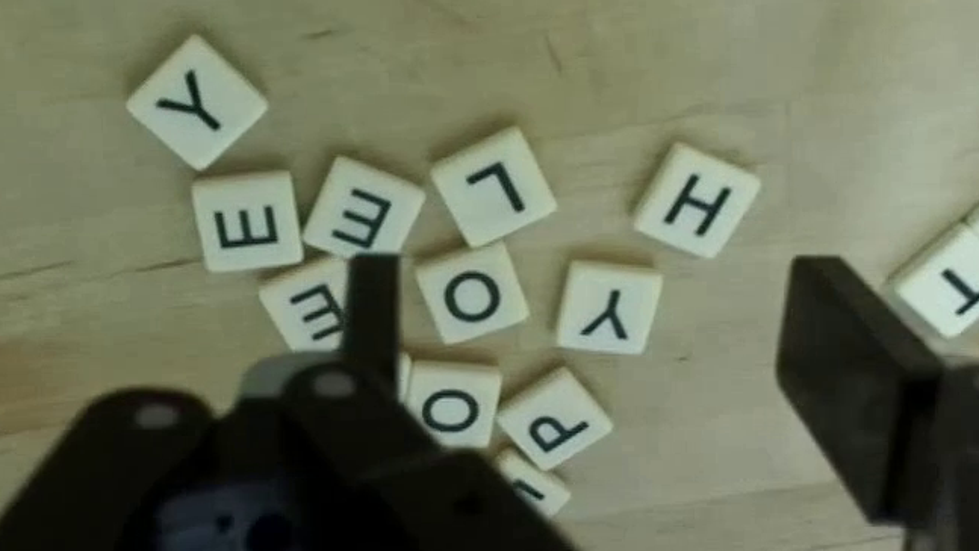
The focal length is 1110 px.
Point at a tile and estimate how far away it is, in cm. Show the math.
Position in the image: (194, 103)
Edge pixels: (159, 67), (234, 142)
Size in pixels = √((234 − 159)² + (142 − 67)²) = 106 px
Physical size ≈ 1.9 cm
Distance = focal length × physical size / size in pixels = 1110 × 1.9 / 106 = 19.9 cm
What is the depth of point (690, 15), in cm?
20.1
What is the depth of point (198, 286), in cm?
22.2
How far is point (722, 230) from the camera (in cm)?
21.5
